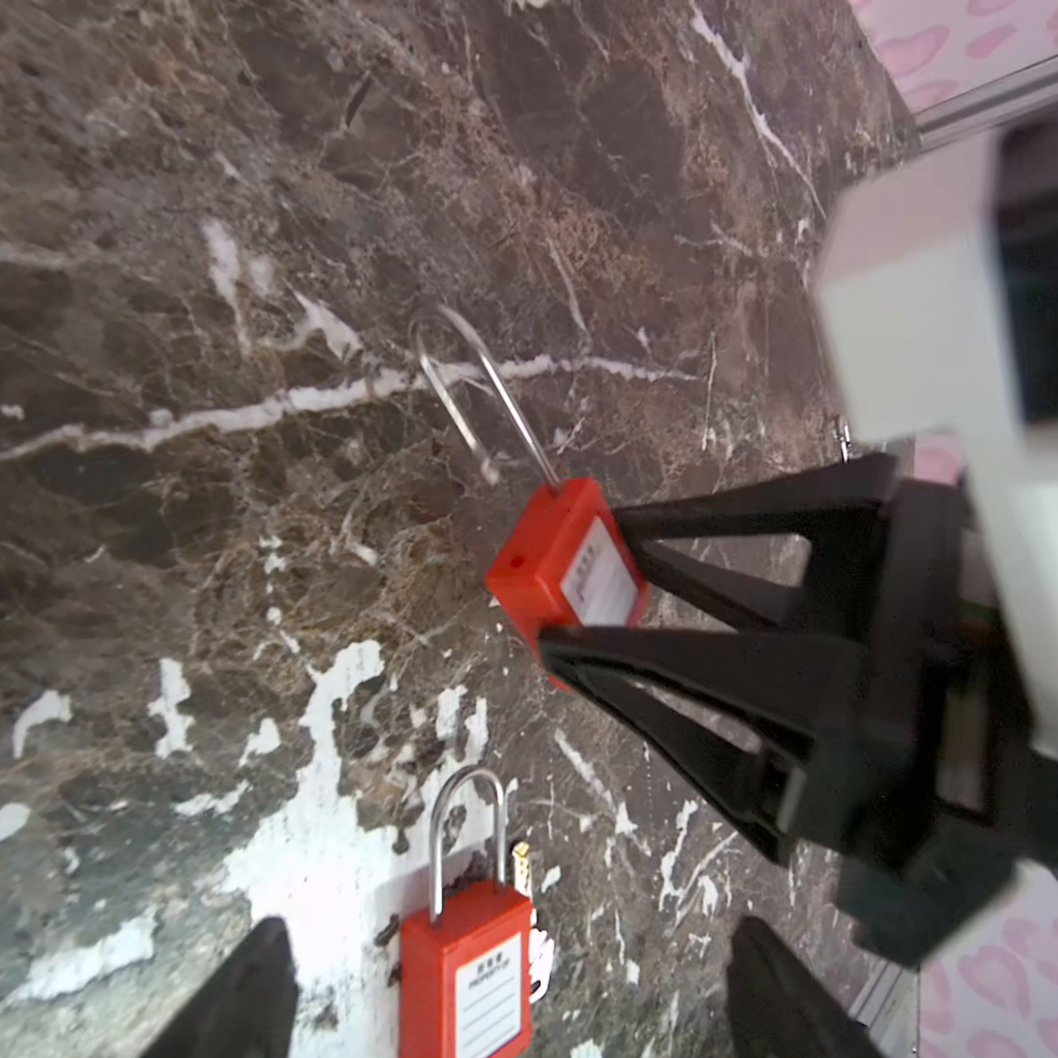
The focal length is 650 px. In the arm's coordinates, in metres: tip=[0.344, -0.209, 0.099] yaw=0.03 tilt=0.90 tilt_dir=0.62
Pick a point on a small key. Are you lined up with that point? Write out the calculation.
Small key: at (522, 864)
Where the gripper would land if lowered vertically: (223, 806)
Error right in the picture ~ 0.104 m
Error up in the picture ~ -0.045 m
Picture right, in the arm's axes = (cos(yaw), sin(yaw)) = (cos(0.03), sin(0.03)) = (1.000, 0.030)
Picture up, in the arm's axes = (-sin(yaw), cos(yaw)) = (-0.030, 1.000)
Move = error right * picture right + error up * picture up = 0.104 * (1.000, 0.030) + (-0.045) * (-0.030, 1.000) = (0.105, -0.042) m
New position = tip + move = (0.344, -0.209) + (0.105, -0.042) = (0.449, -0.251) m
Length of the move = sqrt(0.105**2 + (-0.042)**2) = 0.113 m
Lined up (within 0.02 m)? 0.113 >= 0.02, so no
